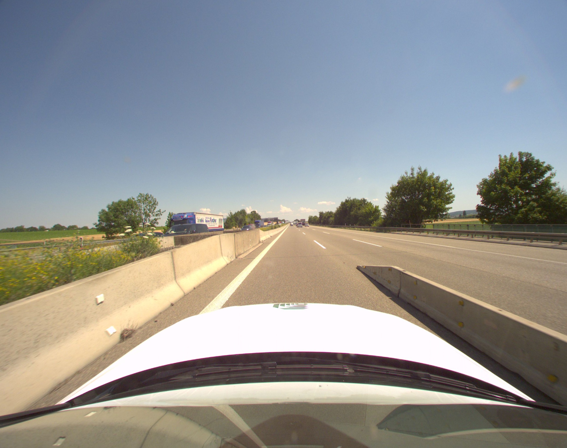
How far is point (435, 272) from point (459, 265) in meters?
1.72

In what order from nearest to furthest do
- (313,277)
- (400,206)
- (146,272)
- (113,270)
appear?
(113,270) → (146,272) → (313,277) → (400,206)

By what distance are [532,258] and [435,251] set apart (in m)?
3.22

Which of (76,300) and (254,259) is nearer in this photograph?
(76,300)

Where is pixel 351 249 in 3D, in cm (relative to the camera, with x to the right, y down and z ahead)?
(372, 152, 1232)

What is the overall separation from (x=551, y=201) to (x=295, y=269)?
28582mm

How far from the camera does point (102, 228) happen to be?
31.0 metres

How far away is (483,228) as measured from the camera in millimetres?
16602

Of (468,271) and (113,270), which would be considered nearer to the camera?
(113,270)

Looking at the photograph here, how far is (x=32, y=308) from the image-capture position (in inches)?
80.2

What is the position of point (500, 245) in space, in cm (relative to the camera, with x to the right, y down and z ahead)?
(1298, 135, 1293)

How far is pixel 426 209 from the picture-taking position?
2984cm

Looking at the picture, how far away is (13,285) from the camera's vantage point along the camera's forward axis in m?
2.35

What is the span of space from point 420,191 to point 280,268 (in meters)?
29.7

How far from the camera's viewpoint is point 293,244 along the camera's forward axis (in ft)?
51.7

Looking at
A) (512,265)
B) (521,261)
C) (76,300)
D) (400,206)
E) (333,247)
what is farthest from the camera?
(400,206)

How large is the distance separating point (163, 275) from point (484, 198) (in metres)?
32.4

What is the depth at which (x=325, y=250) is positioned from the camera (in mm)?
12184

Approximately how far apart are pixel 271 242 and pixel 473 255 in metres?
13.0

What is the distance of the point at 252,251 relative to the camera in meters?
12.2

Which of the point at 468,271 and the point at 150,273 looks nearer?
the point at 150,273

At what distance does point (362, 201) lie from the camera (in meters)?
54.2

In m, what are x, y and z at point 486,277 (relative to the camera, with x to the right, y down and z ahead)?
(5.36, 1.45, 5.73)
